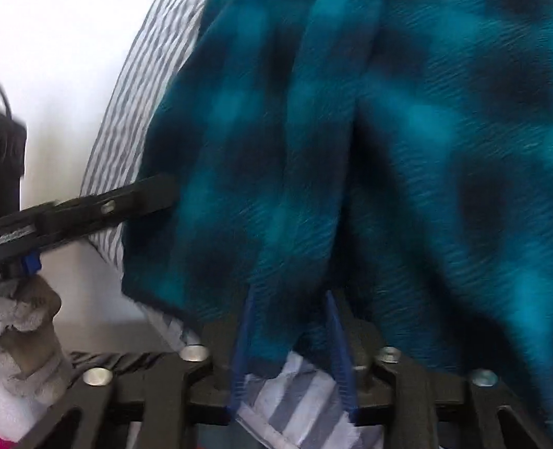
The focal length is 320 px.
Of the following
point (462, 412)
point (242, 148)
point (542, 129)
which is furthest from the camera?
point (242, 148)

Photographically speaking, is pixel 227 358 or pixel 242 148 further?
pixel 242 148

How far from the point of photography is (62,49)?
15.05 inches

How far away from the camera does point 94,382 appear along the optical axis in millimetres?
65

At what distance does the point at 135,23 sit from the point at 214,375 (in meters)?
0.585

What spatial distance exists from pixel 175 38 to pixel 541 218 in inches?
15.37

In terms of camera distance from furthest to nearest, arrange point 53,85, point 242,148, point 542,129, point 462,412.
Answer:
1. point 53,85
2. point 242,148
3. point 542,129
4. point 462,412

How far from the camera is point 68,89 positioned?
16.54 inches

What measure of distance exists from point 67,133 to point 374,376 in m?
0.565

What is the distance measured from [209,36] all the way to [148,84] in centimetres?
20.1

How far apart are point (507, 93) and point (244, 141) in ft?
0.452

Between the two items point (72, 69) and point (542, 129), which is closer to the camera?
point (542, 129)

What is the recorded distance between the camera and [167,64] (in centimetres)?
32.2

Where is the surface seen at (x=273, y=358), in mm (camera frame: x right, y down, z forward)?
(-1, 59, 134)

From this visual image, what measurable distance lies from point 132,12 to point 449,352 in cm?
62.0

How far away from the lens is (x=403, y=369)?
2.86 inches

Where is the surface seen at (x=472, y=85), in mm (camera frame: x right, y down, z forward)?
(82, -57, 107)

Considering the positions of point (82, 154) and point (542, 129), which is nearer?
point (542, 129)

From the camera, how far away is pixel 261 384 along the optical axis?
178mm

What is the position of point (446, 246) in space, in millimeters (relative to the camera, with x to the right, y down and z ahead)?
(64, 9, 109)

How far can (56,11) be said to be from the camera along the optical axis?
1.122 feet

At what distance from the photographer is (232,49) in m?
0.189

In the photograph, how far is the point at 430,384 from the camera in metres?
0.067
